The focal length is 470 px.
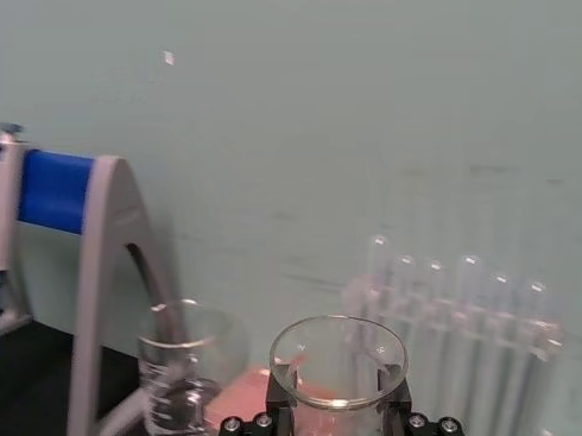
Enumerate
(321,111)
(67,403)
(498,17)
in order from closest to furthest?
(498,17), (321,111), (67,403)

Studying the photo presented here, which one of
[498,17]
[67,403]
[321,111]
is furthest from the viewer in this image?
[67,403]

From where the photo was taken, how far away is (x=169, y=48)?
464 millimetres

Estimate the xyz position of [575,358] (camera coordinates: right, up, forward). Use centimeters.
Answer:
(22.8, -11.3, 35.7)

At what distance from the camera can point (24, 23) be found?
21.38 inches

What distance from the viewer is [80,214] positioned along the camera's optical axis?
42.9 centimetres

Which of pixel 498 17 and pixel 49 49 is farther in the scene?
pixel 49 49

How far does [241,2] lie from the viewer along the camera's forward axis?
0.418 m

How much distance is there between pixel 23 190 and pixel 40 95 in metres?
0.159

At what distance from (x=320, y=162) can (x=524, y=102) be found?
17.1cm

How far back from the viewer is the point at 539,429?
38.2 centimetres

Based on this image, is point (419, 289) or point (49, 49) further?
point (49, 49)

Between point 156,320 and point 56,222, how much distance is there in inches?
5.21

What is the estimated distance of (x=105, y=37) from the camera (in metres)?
0.497

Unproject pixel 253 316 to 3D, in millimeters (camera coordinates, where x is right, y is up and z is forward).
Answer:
(-39, -105, 498)

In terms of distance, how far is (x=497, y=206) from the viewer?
357 mm

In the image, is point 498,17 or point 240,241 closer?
point 498,17

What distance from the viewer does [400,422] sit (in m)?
0.139

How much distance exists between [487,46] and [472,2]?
1.30 inches

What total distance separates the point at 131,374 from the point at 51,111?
32.3 cm

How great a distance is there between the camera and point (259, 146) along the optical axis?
44.5 centimetres

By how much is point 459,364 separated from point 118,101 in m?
0.431

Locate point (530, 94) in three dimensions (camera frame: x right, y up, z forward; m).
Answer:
(0.172, 0.089, 0.330)
